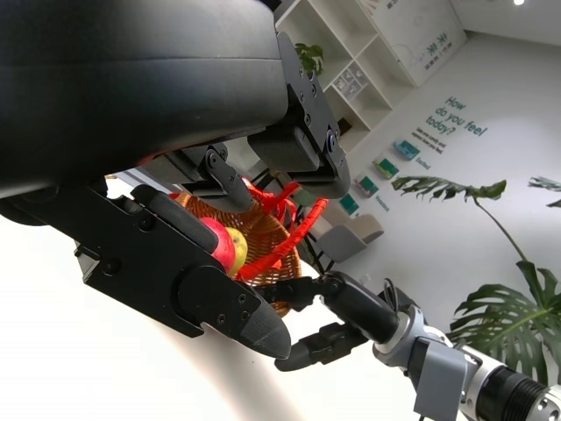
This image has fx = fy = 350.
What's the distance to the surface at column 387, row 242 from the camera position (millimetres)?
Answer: That's 3195 mm.
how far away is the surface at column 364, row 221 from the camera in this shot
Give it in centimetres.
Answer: Estimated at 308.3 cm.
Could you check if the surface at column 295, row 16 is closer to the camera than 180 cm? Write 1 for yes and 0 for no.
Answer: 0
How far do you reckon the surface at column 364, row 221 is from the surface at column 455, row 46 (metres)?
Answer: They're about 2.254 m apart.
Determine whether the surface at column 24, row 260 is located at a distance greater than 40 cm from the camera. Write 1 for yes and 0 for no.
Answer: 0
